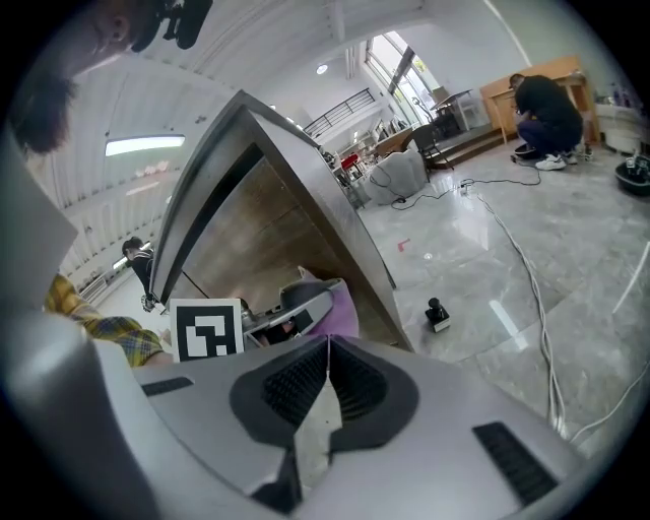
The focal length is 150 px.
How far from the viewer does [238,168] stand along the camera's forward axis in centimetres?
17.8

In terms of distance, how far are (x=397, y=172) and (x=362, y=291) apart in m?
1.822

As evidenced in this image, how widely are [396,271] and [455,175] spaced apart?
1.664m

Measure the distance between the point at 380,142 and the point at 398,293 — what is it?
233.4 cm

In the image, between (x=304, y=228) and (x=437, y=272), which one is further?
(x=437, y=272)

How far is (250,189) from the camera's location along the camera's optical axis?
19.3 centimetres

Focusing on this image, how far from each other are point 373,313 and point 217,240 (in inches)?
12.87

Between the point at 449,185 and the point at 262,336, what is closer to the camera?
the point at 262,336

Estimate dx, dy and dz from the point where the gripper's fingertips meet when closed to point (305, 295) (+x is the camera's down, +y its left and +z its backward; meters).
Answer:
(-0.004, 0.026, -0.105)

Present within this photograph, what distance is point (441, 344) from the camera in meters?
0.436

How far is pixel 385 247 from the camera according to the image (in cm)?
116.8

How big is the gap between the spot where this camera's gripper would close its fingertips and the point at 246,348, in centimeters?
7.3

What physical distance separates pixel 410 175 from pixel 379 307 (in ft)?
6.202

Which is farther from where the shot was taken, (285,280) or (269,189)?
(285,280)

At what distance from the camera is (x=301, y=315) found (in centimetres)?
17.1

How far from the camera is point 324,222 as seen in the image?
0.205 metres

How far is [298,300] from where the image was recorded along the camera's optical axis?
204mm

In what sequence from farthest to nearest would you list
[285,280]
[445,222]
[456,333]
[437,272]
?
[445,222], [437,272], [456,333], [285,280]

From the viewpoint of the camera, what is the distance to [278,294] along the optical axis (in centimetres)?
29.4

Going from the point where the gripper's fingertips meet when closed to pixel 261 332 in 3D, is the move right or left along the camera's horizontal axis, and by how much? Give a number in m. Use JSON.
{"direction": "left", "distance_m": 0.060}

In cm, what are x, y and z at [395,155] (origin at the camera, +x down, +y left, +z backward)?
(-117.8, -76.0, -146.8)

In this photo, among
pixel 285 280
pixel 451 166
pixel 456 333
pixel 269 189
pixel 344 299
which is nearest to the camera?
pixel 269 189

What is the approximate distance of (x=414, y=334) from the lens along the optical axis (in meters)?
0.527

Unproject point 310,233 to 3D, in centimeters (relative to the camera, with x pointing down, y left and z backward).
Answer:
(-3.8, 2.6, -21.7)

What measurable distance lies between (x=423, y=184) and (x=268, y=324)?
7.244ft

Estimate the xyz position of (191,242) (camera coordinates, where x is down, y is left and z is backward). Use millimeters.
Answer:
(-37, 285, -258)

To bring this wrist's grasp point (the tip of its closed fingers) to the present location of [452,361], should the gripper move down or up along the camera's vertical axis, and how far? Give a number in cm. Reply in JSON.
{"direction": "down", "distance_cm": 28.2}
